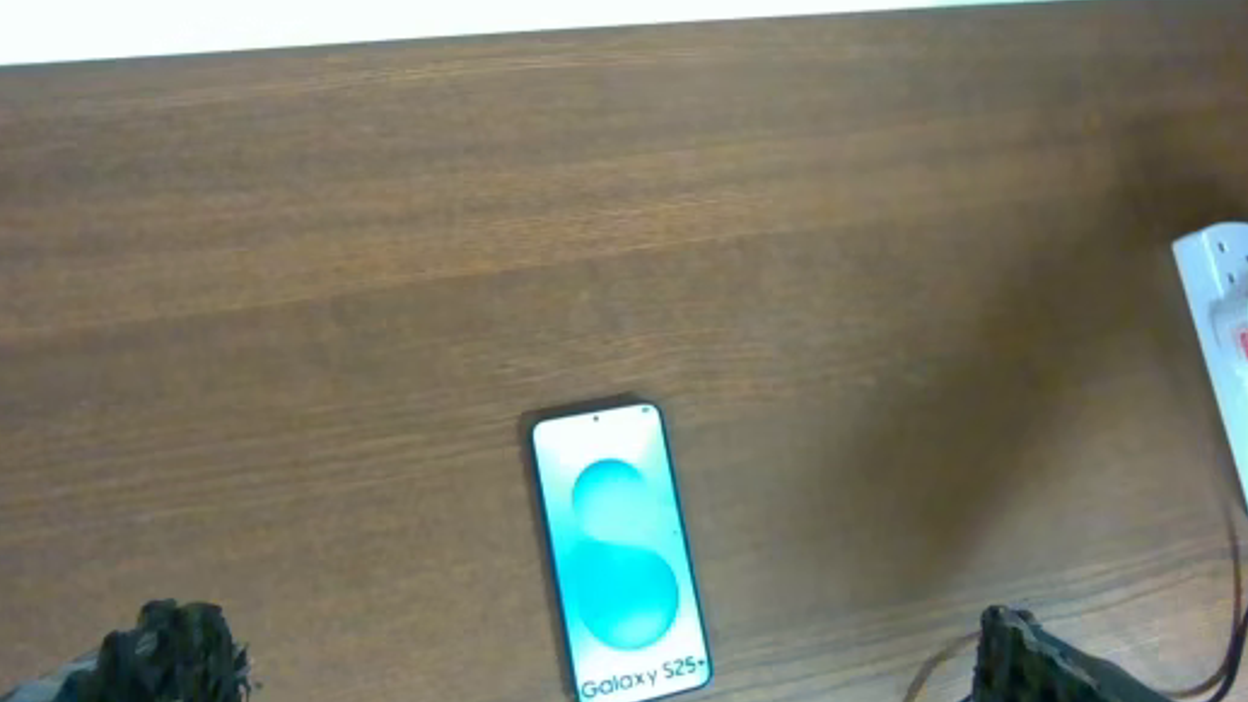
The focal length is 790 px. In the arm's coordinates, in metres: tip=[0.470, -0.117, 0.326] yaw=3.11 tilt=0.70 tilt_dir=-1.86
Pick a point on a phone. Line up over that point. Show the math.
Phone: pixel (621, 558)
Spot straight below the gripper: (481, 576)
Gap right in the picture ≈ 0.074 m
Gap up in the picture ≈ 0.009 m
Picture right, in the arm's axes = (cos(yaw), sin(yaw)) = (cos(3.11), sin(3.11)) = (-1.000, 0.032)
Picture up, in the arm's axes = (-sin(yaw), cos(yaw)) = (-0.032, -1.000)
Move = gap right × picture right + gap up × picture up = 0.074 × (-1.000, 0.032) + 0.009 × (-0.032, -1.000) = (-0.074, -0.007) m
Goal = tip + move = (0.470, -0.117) + (-0.074, -0.007) = (0.396, -0.124) m
Distance to move = √((-0.074)² + (-0.007)²) = 0.074 m
Lined up before moving (within 0.02 m)? 0.074 ≥ 0.02, so no
